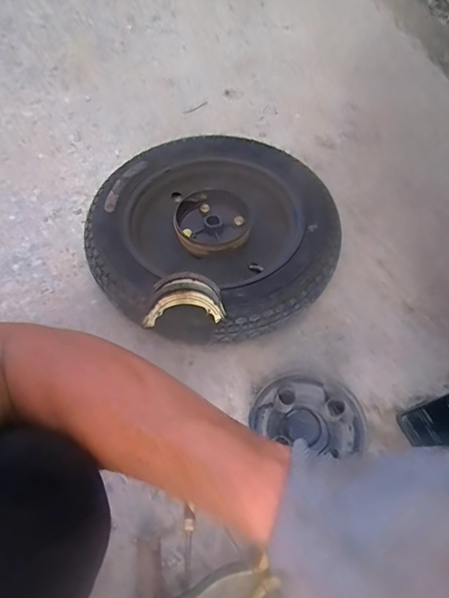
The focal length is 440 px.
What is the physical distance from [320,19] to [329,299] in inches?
38.98

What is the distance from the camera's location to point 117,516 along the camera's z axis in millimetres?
593

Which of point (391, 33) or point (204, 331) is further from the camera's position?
point (391, 33)

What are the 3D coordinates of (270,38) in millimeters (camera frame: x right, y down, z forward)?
(129, -734, 1234)

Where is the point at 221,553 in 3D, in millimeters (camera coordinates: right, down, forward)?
(-4, 325, 560)

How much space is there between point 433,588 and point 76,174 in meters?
0.943

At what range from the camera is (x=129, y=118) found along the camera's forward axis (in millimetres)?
1052

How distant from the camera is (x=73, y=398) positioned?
269 mm

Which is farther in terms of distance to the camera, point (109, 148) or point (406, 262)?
point (109, 148)

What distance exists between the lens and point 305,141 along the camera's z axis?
3.294 feet

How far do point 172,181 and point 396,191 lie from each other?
0.489 metres

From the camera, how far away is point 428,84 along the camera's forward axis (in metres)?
1.116

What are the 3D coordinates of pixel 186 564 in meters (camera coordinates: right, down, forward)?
(-0.048, 0.338, 0.557)

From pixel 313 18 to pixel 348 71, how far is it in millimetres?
313

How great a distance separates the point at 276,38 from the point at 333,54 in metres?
0.174

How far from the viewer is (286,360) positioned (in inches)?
27.48

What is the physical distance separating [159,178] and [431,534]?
2.507 ft

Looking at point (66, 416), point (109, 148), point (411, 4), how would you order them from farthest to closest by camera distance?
point (411, 4)
point (109, 148)
point (66, 416)

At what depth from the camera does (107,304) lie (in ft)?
2.497

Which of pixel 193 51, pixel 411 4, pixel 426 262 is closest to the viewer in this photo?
pixel 426 262

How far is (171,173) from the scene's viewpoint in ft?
2.785

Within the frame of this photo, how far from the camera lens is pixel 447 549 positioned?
17.2 cm

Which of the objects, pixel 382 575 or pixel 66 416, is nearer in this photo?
pixel 382 575
